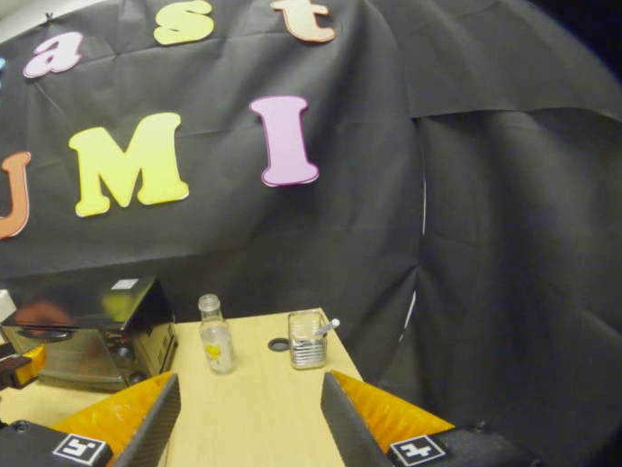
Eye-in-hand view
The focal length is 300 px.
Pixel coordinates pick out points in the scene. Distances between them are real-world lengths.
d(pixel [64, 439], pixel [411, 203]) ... 94.0 cm
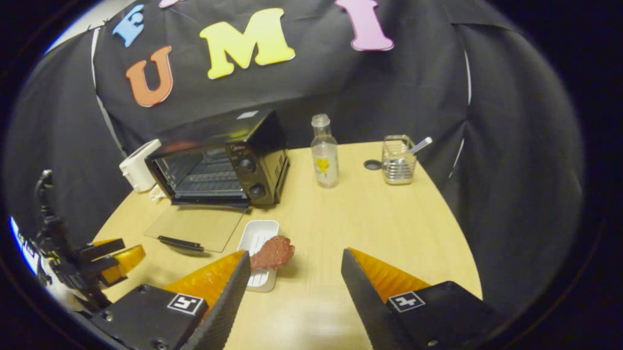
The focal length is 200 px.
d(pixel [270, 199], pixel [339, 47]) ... 61.7 cm
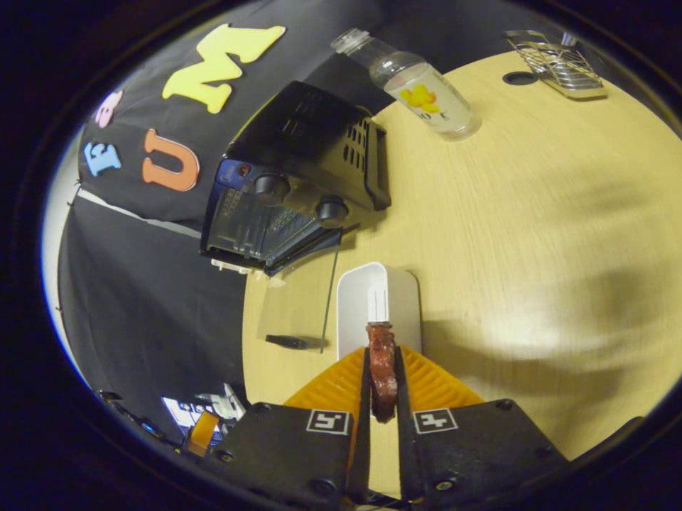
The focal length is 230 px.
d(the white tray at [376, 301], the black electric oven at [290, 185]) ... 15.4 cm
